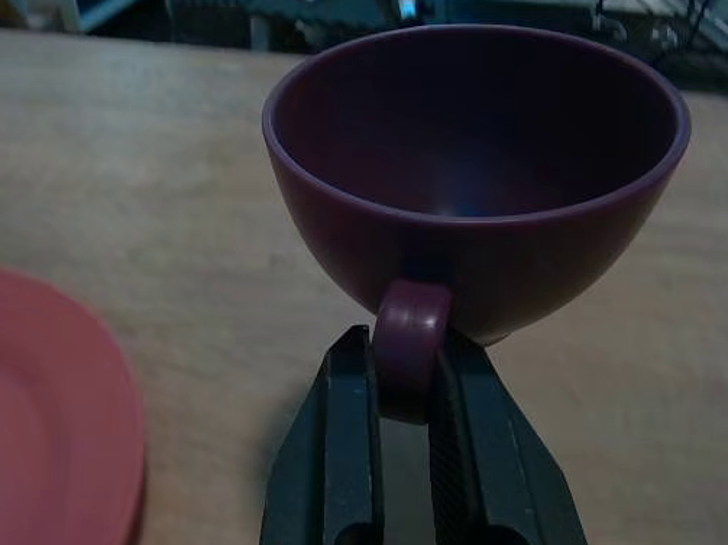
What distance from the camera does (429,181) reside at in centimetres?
17.3

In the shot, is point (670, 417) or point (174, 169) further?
point (174, 169)

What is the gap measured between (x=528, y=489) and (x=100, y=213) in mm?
266

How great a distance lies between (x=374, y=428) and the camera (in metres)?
0.078

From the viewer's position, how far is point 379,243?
0.100 metres

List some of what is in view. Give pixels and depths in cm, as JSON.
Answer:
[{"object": "purple cup", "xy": [473, 171], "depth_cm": 17.1}]

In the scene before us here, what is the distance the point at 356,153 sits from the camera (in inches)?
6.36

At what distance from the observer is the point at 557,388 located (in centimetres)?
22.0

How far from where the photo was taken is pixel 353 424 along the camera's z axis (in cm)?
7.7

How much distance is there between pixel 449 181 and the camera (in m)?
0.173

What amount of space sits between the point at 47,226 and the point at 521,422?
260 millimetres

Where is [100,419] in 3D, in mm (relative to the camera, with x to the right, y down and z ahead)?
(-84, 47, 182)

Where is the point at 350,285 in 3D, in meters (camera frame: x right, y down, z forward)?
(-0.003, 0.003, 0.123)

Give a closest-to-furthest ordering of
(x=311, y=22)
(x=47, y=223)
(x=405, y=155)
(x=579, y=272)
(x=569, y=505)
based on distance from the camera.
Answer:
(x=569, y=505), (x=579, y=272), (x=405, y=155), (x=47, y=223), (x=311, y=22)

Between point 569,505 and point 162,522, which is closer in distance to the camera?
point 569,505

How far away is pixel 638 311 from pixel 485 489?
21.7cm

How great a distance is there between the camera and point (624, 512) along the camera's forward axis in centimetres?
18.6
